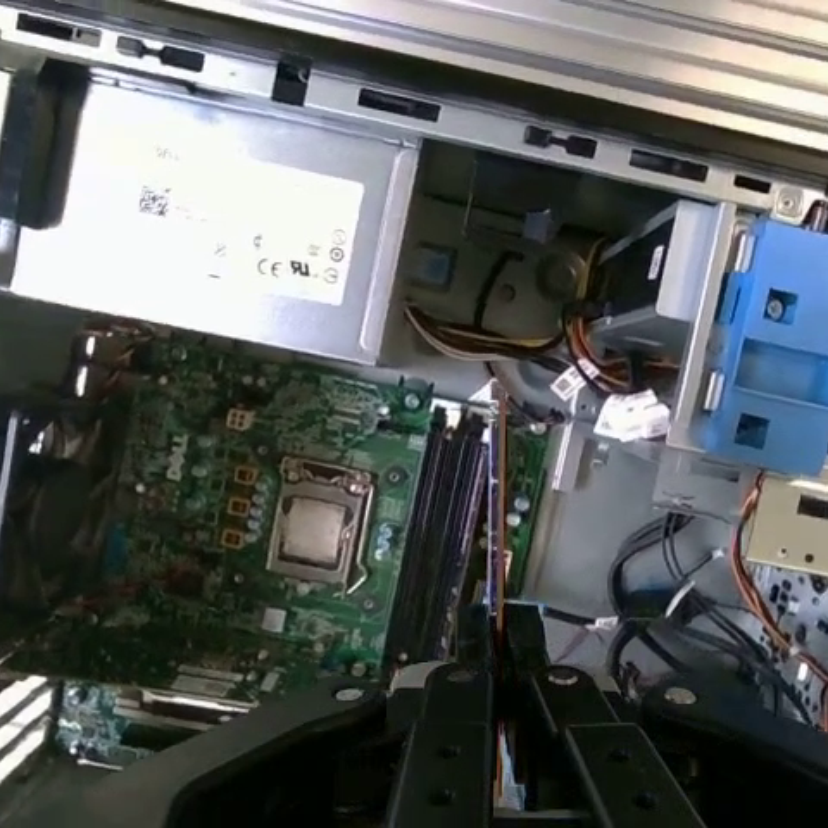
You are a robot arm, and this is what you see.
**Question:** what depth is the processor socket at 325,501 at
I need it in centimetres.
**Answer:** 38.0

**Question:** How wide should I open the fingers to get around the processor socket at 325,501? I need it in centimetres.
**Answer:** 4.9

